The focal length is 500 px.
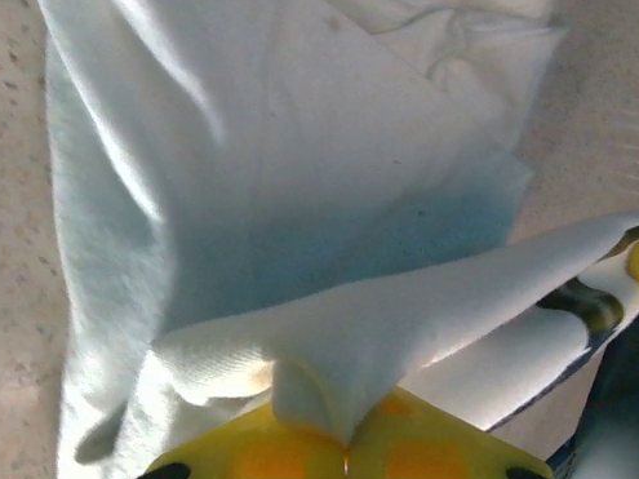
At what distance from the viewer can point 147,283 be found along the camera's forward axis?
6.19 inches

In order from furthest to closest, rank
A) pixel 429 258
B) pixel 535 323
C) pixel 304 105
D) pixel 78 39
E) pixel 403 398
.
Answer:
pixel 429 258, pixel 304 105, pixel 535 323, pixel 78 39, pixel 403 398

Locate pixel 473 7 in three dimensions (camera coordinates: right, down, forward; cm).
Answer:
(7.0, -10.6, 22.3)

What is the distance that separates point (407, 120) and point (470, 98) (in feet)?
0.15

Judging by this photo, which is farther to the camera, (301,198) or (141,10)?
(301,198)

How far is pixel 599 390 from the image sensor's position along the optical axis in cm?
64.0

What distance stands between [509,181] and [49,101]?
0.23 meters

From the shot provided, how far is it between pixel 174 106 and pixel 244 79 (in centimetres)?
2.6

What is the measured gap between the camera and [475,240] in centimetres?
27.4

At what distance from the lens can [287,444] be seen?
7.1 cm

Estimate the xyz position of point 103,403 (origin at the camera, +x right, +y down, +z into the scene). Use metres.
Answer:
(-0.068, 0.052, 0.162)

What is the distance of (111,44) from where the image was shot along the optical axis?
13.3 centimetres

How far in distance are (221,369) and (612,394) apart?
2.208 feet

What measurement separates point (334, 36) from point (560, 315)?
124mm

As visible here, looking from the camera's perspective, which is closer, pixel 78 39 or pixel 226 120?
pixel 78 39

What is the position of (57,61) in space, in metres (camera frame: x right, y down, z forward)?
(-0.067, -0.046, 0.129)

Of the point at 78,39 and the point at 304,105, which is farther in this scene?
the point at 304,105

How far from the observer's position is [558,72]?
11.72 inches

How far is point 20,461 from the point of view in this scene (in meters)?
0.16

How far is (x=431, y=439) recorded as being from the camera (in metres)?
0.07

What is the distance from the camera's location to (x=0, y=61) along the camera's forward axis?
0.12m

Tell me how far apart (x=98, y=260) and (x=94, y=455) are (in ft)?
0.22

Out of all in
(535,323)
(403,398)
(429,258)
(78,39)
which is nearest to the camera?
(403,398)
